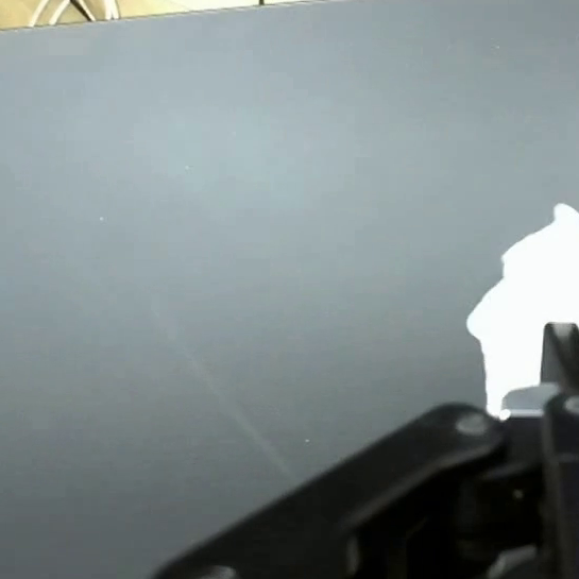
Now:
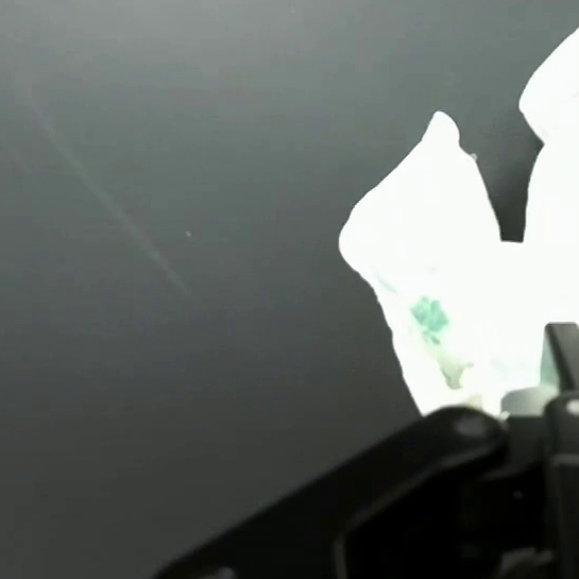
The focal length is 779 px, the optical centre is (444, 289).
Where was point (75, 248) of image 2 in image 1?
[208, 456]
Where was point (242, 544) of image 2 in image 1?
on the gripper
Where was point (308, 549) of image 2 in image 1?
on the gripper
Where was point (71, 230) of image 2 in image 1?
[205, 440]
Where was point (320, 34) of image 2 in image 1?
[424, 271]
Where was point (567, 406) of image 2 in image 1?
on the gripper
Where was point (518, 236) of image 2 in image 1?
out of view
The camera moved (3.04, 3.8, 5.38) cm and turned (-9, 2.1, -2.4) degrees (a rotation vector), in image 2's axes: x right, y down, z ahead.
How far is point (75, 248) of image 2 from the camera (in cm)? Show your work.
In image 1: (208, 456)
Lens distortion: small
With the camera's turn undone = (208, 456) rotated by (9, -2.1, 2.4) degrees = (177, 322)
Shift in x = 177 − 75 = 102 px
Pixels from centre = 177 − 444 = -267 px
Depth = (focal length × move right − pixels from centre × move ahead) ÷ shift = (779 × 3.04 − (-267) × 5.38) ÷ 102 = (2368.16 − (-1436.46)) ÷ 102 = 3804.62 ÷ 102 = 37.3 cm
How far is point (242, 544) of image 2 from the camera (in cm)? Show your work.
In image 1: it moves with the camera, so can't triangulate
Depth ≈ 9.3 cm
